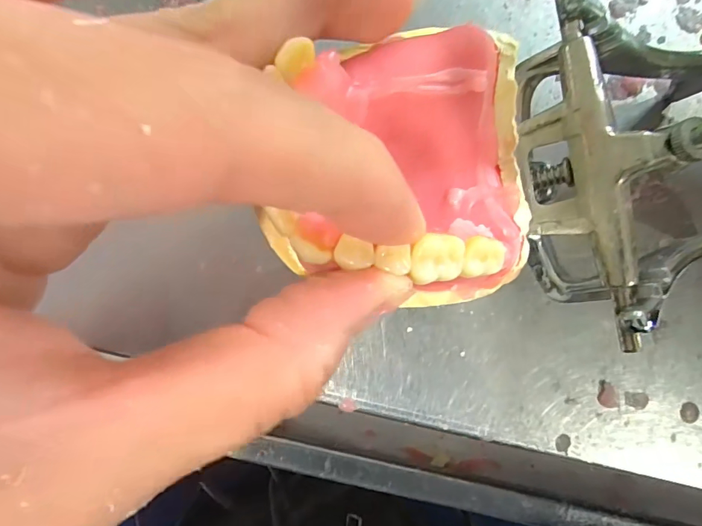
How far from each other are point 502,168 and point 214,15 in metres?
0.066

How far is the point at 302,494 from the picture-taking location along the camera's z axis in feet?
1.087

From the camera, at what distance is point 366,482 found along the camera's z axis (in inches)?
8.87

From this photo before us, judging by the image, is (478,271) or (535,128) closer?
(478,271)

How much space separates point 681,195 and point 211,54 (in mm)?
157

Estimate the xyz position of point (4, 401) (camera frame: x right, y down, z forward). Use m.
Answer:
(-0.038, 0.015, 0.049)

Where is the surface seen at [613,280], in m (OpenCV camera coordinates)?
(0.067, 0.004, 0.114)

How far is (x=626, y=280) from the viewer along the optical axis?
4.47 inches

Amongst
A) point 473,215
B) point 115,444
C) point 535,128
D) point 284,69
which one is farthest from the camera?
point 535,128

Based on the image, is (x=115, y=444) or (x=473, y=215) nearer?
(x=115, y=444)

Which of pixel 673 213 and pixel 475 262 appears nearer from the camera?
pixel 475 262

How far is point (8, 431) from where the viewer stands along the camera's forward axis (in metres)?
0.050

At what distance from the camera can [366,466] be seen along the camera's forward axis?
227 mm

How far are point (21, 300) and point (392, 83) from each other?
80 millimetres

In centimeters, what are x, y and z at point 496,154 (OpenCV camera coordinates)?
(3.3, -2.5, 10.2)

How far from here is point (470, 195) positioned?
0.324 ft

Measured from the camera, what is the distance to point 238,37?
0.236 feet

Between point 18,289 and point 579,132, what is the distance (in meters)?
0.129

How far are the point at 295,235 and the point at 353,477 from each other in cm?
19.0

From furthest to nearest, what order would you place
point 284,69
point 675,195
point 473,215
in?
point 675,195
point 473,215
point 284,69

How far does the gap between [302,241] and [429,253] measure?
0.89 inches

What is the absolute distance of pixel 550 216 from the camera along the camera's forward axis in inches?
4.83

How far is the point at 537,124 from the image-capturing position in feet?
0.404
